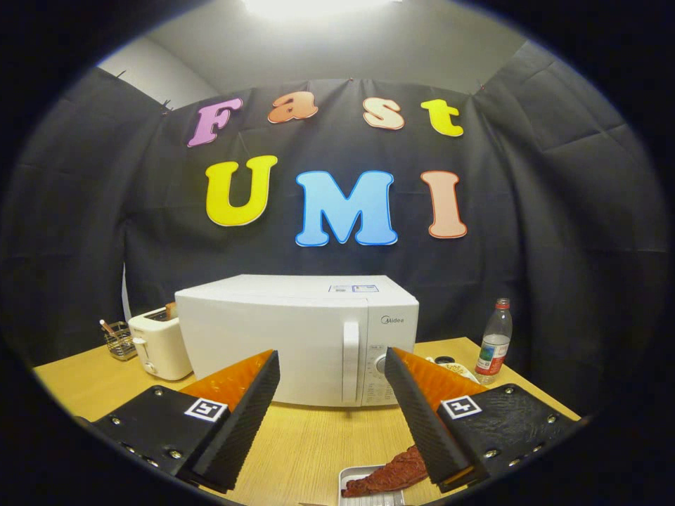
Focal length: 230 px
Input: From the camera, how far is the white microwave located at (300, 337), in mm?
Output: 296 mm
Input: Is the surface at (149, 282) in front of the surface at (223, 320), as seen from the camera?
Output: no
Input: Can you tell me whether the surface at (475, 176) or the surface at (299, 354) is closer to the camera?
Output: the surface at (299, 354)
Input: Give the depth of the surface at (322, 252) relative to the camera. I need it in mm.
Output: 748 mm
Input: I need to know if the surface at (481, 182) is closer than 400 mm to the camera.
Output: no
